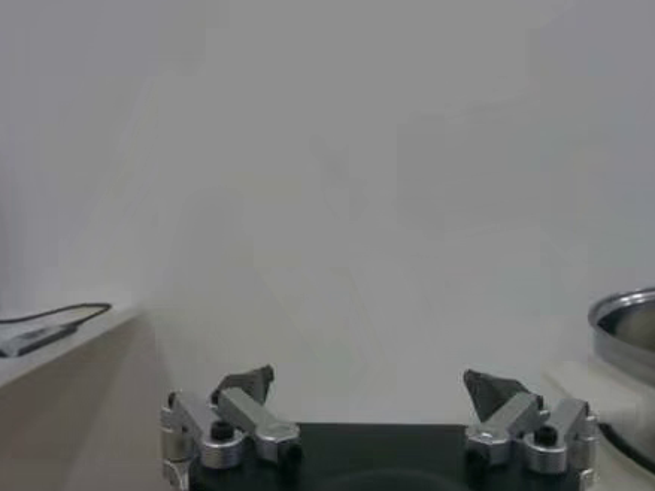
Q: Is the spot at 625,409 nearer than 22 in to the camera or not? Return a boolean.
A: true
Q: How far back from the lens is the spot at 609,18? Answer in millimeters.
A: roughly 605 mm
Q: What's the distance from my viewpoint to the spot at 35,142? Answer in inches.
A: roughly 27.1 in
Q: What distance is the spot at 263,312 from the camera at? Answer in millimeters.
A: roughly 676 mm
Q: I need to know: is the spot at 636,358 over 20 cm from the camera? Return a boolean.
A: true
